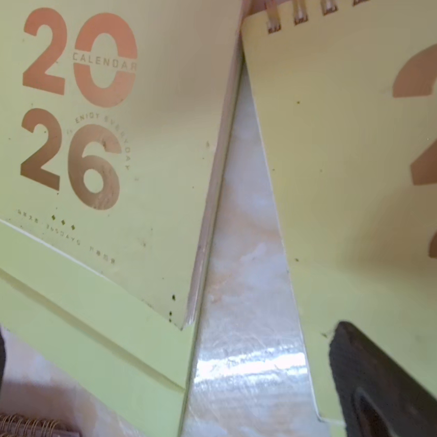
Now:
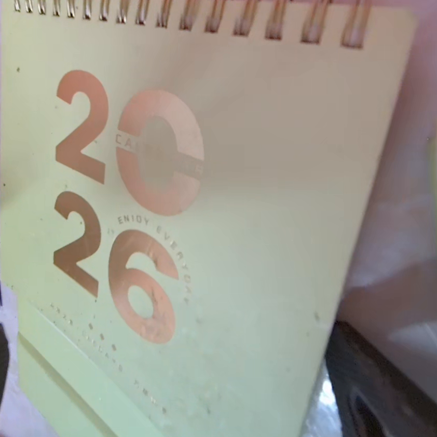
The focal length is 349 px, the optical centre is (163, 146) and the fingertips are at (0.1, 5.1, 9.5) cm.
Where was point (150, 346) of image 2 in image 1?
[102, 214]
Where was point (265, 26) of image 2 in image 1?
out of view
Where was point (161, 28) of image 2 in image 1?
out of view
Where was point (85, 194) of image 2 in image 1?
[49, 107]
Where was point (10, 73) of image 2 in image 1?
out of view
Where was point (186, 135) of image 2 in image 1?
[125, 43]
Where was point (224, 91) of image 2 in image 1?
[149, 7]
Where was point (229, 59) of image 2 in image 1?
out of view
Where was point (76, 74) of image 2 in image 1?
[40, 11]
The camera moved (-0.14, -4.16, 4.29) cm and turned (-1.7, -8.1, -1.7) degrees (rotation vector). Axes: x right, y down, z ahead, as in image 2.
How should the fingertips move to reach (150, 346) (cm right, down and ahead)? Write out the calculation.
Match in image 1: (102, 214)
Lens distortion: small
Corrected for the turn = (102, 214) rotated by (1.7, 8.1, 1.7) degrees = (150, 201)
Disparity in y = 201 - 346 = -145 px
Pixels from centre = 201 - 146 = 55 px
Depth = (focal length * move down - pixels from centre * move ahead) / disparity = (349 * (-4.16) - 55 * 4.29) / (-145) = (-1451.84 - 235.95) / (-145) = -1687.79 / (-145) = 11.6 cm
Right of the camera: about -0.4 cm
Down from the camera: about 6.2 cm
From the fingertips = (right, down, depth) - fingertips = (-0.4, 6.2, 11.6) - (0.1, 5.1, 9.5) = (-0.5, 1.1, 2.1) cm
Would the fingertips close on that exact spot? no
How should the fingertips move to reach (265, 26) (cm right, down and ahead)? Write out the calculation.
Match in image 1: out of view, so can't triangulate
Depth by eye: about 8.5 cm
Right of the camera: about 2.5 cm
Down from the camera: about -2.7 cm
From the fingertips = (right, down, depth) - fingertips = (2.5, -2.7, 8.5) - (0.1, 5.1, 9.5) = (2.4, -7.8, -1.0) cm
Would the fingertips close on that exact spot? no
